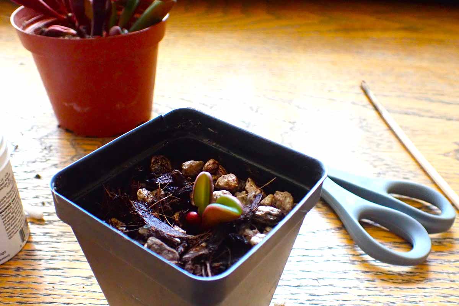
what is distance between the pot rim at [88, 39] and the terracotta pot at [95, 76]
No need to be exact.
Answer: 2 cm
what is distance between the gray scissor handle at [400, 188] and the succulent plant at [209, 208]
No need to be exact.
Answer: 14 cm
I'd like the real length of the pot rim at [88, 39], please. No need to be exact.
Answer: 8 cm
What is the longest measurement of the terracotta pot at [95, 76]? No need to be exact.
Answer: 9 cm
